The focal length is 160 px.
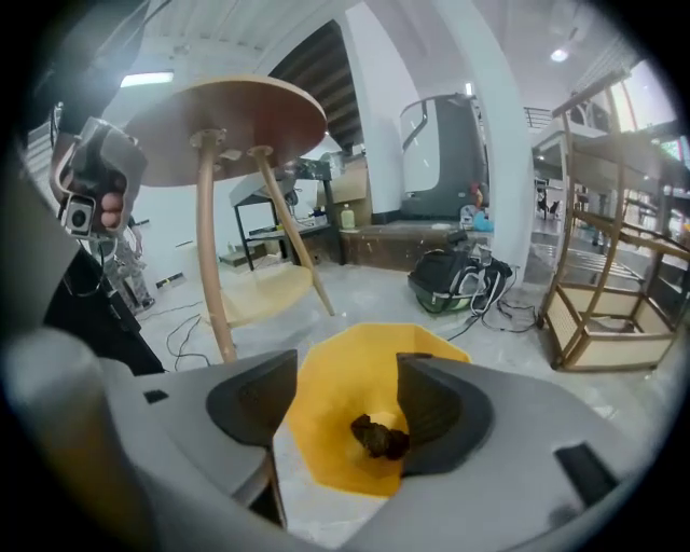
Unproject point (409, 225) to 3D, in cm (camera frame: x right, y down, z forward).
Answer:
(43.4, -32.9, 106.9)

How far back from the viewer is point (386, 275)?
107.2 centimetres

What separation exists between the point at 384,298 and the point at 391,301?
5.5 cm

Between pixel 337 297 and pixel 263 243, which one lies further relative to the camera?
pixel 263 243

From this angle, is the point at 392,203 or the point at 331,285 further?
the point at 392,203

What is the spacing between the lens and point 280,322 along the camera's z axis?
0.748 metres

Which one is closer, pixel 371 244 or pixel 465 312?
pixel 465 312

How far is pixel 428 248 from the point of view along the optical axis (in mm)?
935

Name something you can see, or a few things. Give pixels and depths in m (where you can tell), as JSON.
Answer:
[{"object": "yellow bin", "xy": [346, 431]}, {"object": "wooden rack", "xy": [610, 270]}, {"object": "black bag", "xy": [458, 281], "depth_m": 0.509}]

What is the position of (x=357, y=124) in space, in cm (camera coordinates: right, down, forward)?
(18.1, -245.9, 214.8)

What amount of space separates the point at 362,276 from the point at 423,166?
101.2 centimetres

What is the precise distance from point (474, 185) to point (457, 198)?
0.162m

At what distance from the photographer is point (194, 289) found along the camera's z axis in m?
1.402

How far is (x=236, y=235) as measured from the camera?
2.673 metres

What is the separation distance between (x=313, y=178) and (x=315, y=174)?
0.042 m

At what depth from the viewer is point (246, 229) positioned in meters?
2.728

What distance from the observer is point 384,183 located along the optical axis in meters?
1.306

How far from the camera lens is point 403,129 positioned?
108.0 cm
